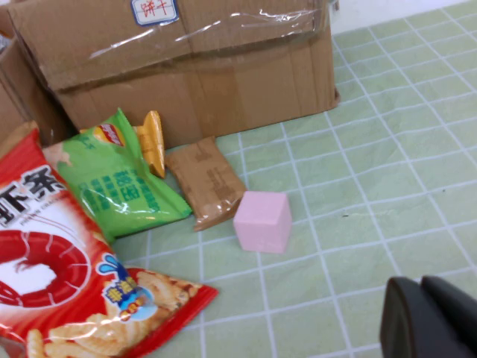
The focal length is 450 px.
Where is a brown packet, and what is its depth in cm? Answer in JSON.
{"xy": [205, 180], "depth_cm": 44.0}
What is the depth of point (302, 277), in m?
0.350
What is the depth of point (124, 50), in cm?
43.0
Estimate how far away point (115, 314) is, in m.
0.300
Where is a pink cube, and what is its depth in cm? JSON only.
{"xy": [262, 221], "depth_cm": 35.6}
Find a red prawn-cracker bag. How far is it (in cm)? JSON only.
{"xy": [45, 261], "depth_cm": 30.4}
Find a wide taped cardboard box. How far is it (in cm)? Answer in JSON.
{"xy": [194, 67], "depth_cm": 45.6}
